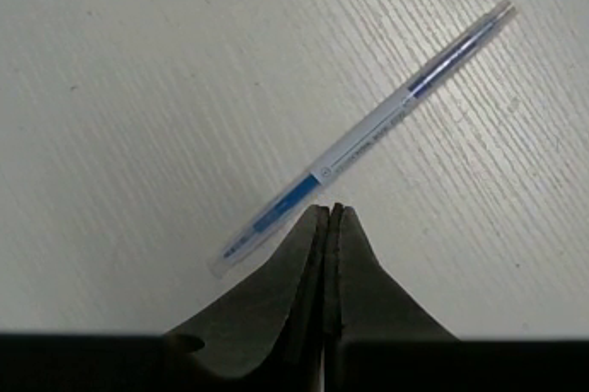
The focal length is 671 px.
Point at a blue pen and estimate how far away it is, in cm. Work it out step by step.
Location: (375, 125)
Opposite edges: (214, 267), (511, 5)
Size in pixels = sqrt((511 - 214)^2 + (267 - 5)^2) = 396 px
Real size ≈ 15.3 cm
Distance = focal length * real size / size in pixels = 671 * 15.3 / 396 = 25.9 cm
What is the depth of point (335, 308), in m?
0.090
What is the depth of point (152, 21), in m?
0.261
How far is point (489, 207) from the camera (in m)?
0.259
